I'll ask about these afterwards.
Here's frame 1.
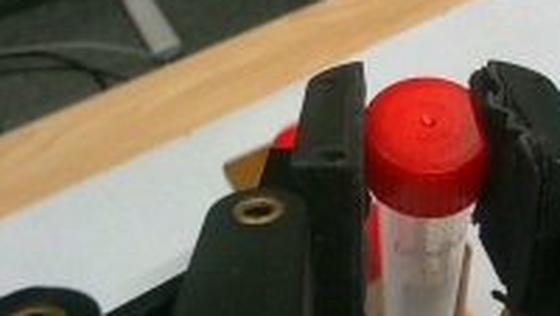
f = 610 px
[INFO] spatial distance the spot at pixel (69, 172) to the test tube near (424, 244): 343 mm.
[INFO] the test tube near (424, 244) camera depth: 95 mm.
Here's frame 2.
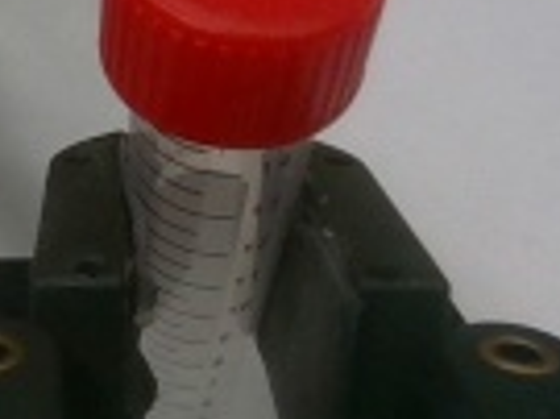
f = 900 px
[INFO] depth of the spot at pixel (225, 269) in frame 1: 63 mm.
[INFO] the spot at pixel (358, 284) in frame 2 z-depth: 75 mm.
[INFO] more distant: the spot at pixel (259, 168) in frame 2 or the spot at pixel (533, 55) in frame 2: The spot at pixel (533, 55) in frame 2.
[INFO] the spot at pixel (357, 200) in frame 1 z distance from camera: 76 mm.
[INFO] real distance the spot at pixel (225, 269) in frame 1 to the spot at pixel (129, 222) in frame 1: 286 mm.
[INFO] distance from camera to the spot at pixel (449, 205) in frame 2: 266 mm.
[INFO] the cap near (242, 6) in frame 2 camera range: 60 mm.
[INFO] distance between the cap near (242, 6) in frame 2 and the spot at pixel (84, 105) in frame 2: 218 mm.
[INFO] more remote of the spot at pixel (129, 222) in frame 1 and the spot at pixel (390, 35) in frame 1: The spot at pixel (390, 35) in frame 1.
